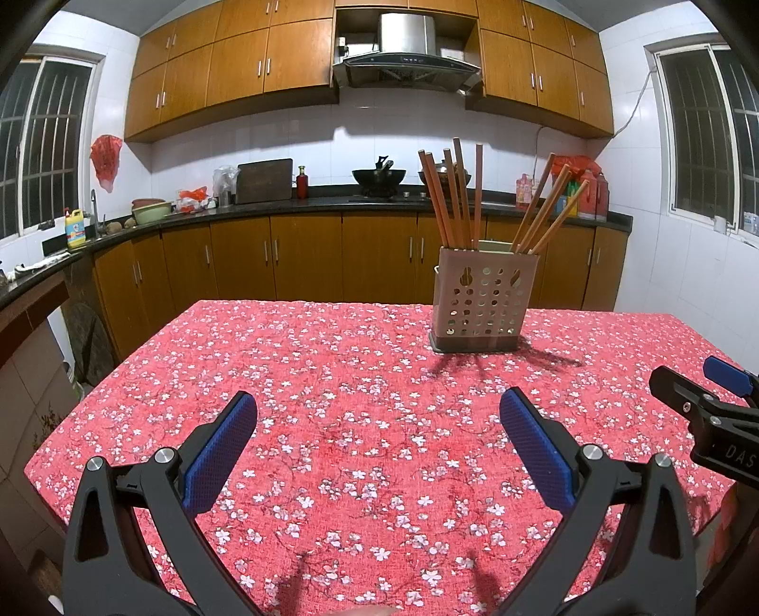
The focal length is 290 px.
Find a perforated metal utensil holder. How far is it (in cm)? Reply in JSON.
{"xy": [483, 287], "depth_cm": 35.6}
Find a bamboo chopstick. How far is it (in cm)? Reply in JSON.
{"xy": [559, 185], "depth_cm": 26.4}
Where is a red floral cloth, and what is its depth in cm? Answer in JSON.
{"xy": [378, 482], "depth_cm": 20.7}
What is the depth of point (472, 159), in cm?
182.9
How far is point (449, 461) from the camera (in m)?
0.22
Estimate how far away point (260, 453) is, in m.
0.22
